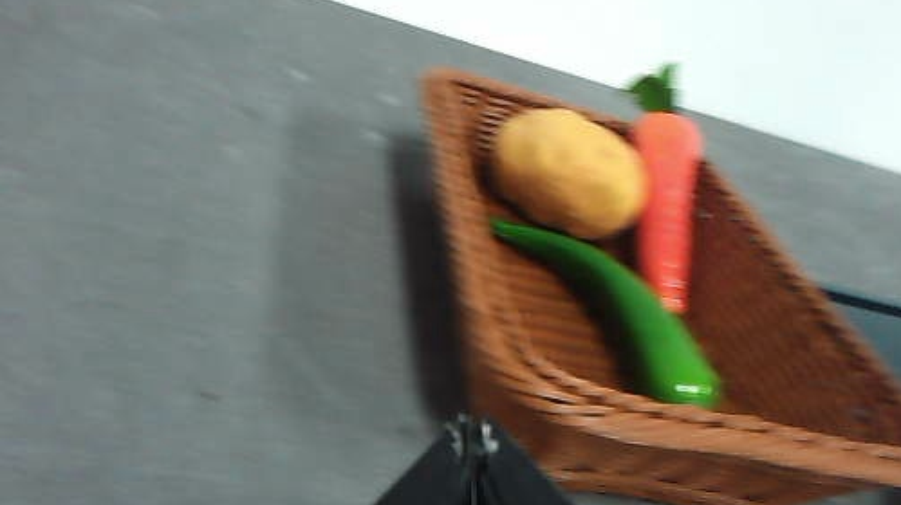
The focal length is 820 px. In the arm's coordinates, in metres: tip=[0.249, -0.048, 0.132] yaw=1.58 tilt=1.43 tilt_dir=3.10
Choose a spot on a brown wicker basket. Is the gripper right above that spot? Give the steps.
Brown wicker basket: pixel (786, 442)
Going straight down, the gripper lands: below the picture
Error right in the picture ≈ 0.133 m
Error up in the picture ≈ 0.114 m
Picture right, in the arm's axes = (cos(yaw), sin(yaw)) = (cos(1.58), sin(1.58)) = (-0.009, 1.000)
Picture up, in the arm's axes = (-sin(yaw), cos(yaw)) = (-1.000, -0.009)
Move = error right × picture right + error up × picture up = 0.133 × (-0.009, 1.000) + 0.114 × (-1.000, -0.009) = (-0.115, 0.132) m
New position = tip + move = (0.249, -0.048) + (-0.115, 0.132) = (0.134, 0.084) m
Length of the move = √((-0.115)² + 0.132²) = 0.175 m
Lined up (within 0.02 m)? 0.175 ≥ 0.02, so no
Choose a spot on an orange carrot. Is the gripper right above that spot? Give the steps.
Orange carrot: pixel (667, 202)
Going straight down, the gripper lands: below the picture
Error right in the picture ≈ 0.137 m
Error up in the picture ≈ 0.321 m
Picture right, in the arm's axes = (cos(yaw), sin(yaw)) = (cos(1.58), sin(1.58)) = (-0.009, 1.000)
Picture up, in the arm's axes = (-sin(yaw), cos(yaw)) = (-1.000, -0.009)
Move = error right × picture right + error up × picture up = 0.137 × (-0.009, 1.000) + 0.321 × (-1.000, -0.009) = (-0.322, 0.134) m
New position = tip + move = (0.249, -0.048) + (-0.322, 0.134) = (-0.073, 0.086) m
Length of the move = √((-0.322)² + 0.134²) = 0.349 m
Lined up (within 0.02 m)? 0.349 ≥ 0.02, so no
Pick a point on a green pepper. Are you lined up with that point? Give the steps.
Green pepper: pixel (623, 312)
Going straight down, the gripper lands: below the picture
Error right in the picture ≈ 0.105 m
Error up in the picture ≈ 0.221 m
Picture right, in the arm's axes = (cos(yaw), sin(yaw)) = (cos(1.58), sin(1.58)) = (-0.009, 1.000)
Picture up, in the arm's axes = (-sin(yaw), cos(yaw)) = (-1.000, -0.009)
Move = error right × picture right + error up × picture up = 0.105 × (-0.009, 1.000) + 0.221 × (-1.000, -0.009) = (-0.222, 0.103) m
New position = tip + move = (0.249, -0.048) + (-0.222, 0.103) = (0.027, 0.055) m
Length of the move = √((-0.222)² + 0.103²) = 0.245 m
Lined up (within 0.02 m)? 0.245 ≥ 0.02, so no
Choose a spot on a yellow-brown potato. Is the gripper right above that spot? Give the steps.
Yellow-brown potato: pixel (566, 170)
Going straight down, the gripper lands: below the picture
Error right in the picture ≈ 0.075 m
Error up in the picture ≈ 0.318 m
Picture right, in the arm's axes = (cos(yaw), sin(yaw)) = (cos(1.58), sin(1.58)) = (-0.009, 1.000)
Picture up, in the arm's axes = (-sin(yaw), cos(yaw)) = (-1.000, -0.009)
Move = error right × picture right + error up × picture up = 0.075 × (-0.009, 1.000) + 0.318 × (-1.000, -0.009) = (-0.319, 0.072) m
New position = tip + move = (0.249, -0.048) + (-0.319, 0.072) = (-0.070, 0.024) m
Length of the move = √((-0.319)² + 0.072²) = 0.327 m
Lined up (within 0.02 m)? 0.327 ≥ 0.02, so no
